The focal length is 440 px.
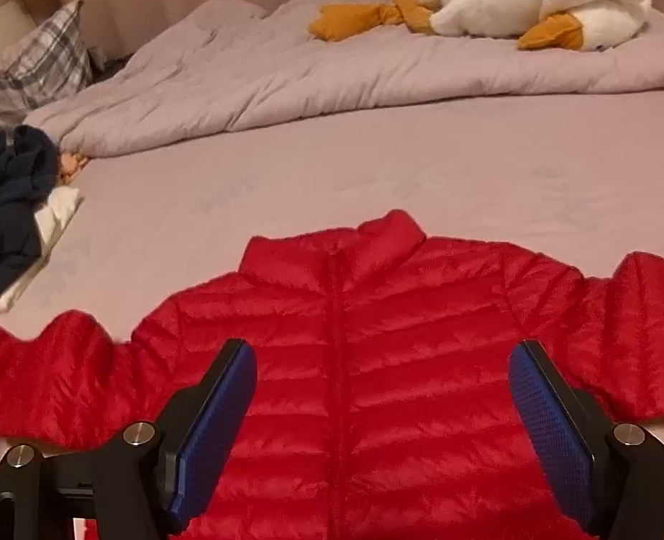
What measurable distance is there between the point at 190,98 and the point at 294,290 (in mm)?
593

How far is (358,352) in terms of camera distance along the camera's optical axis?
0.363 metres

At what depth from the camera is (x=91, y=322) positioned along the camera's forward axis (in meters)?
0.410

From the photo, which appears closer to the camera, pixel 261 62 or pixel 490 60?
pixel 490 60

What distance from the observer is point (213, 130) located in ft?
2.602

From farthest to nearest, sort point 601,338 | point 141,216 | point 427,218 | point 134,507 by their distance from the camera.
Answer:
1. point 141,216
2. point 427,218
3. point 601,338
4. point 134,507

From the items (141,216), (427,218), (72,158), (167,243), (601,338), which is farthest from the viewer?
(72,158)

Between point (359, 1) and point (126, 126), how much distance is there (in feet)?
2.481

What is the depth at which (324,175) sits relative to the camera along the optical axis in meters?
0.611

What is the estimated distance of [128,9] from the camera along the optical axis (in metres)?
1.280

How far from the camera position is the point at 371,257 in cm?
42.6

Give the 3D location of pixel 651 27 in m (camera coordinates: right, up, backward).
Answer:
(0.669, 0.510, -0.655)

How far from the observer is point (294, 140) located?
0.705 m

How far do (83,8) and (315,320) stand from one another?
63.79 inches

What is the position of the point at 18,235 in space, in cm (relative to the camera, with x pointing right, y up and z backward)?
(-50.7, 4.1, -58.2)

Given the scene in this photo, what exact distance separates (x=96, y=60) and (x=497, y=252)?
1.493 metres

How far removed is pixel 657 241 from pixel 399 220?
281 mm

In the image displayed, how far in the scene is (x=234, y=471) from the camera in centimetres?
29.9

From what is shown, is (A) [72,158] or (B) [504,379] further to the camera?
(A) [72,158]

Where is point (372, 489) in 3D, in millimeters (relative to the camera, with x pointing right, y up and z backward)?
(23, -146, -269)

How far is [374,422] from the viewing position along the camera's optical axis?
0.311m

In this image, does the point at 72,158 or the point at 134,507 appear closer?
the point at 134,507

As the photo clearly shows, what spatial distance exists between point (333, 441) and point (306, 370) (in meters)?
0.070
